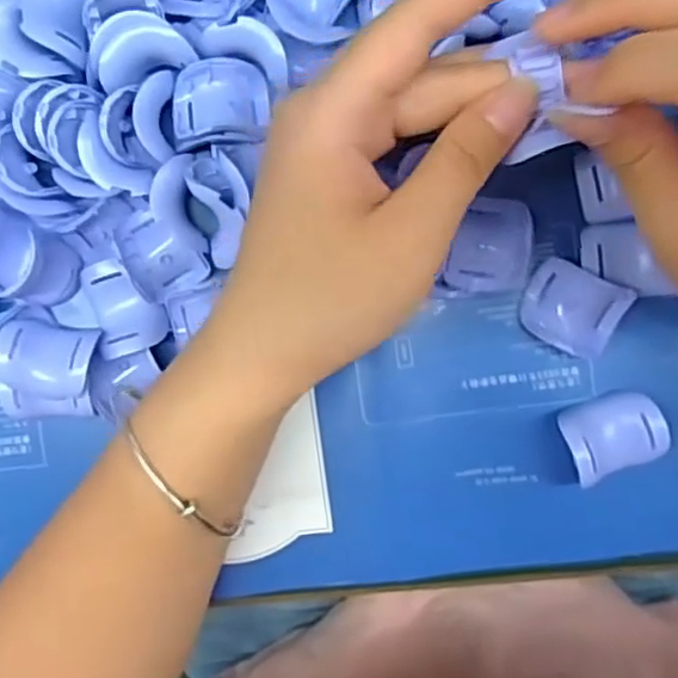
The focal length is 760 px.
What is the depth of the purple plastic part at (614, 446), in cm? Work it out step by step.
Opposite edges: (569, 451), (663, 415)
Actual size ≈ 3.9 cm
Size in the image = √((663 − 569)² + (451 − 415)²) = 101 px
Distance from the camera = focal length × actual size ÷ size in the image = 760 × 3.9 ÷ 101 = 29.3 cm
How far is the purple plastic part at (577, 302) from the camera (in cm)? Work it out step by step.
Opposite edges: (526, 287), (616, 329)
Actual size ≈ 3.8 cm
Size in the image = √((616 − 526)² + (329 − 287)²) = 99 px
Distance from the camera = focal length × actual size ÷ size in the image = 760 × 3.8 ÷ 99 = 29.2 cm
